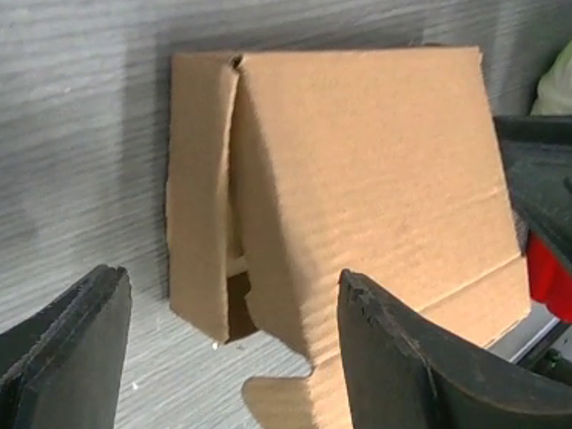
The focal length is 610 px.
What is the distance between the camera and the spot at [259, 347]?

From the viewpoint of this photo, the spot at [259, 347] is 24.4 cm away.

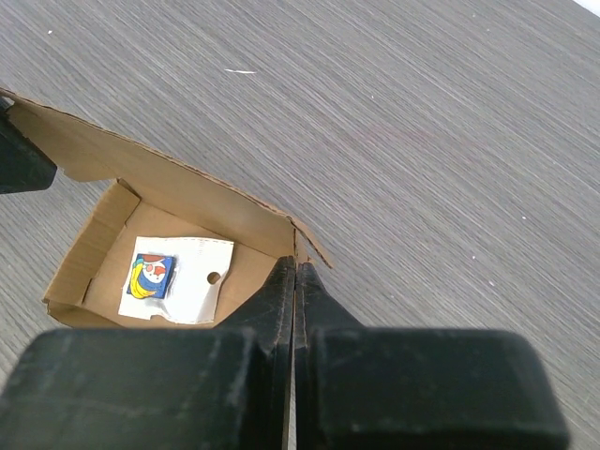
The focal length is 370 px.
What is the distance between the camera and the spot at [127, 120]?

From the viewpoint of this photo, the spot at [127, 120] is 27.6 cm away.

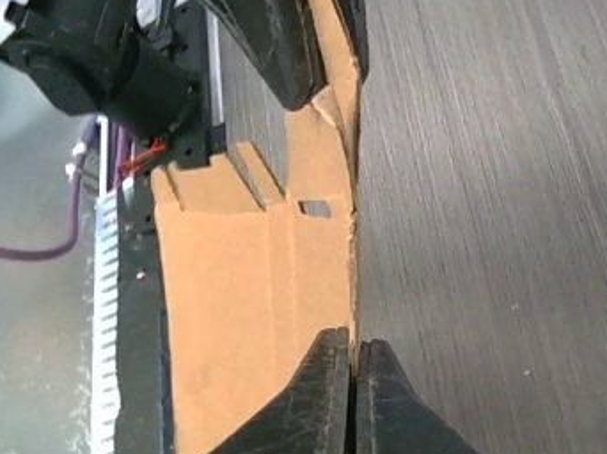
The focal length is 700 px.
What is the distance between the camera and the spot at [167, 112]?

From the viewpoint of this photo, the spot at [167, 112] is 51.8 cm away.

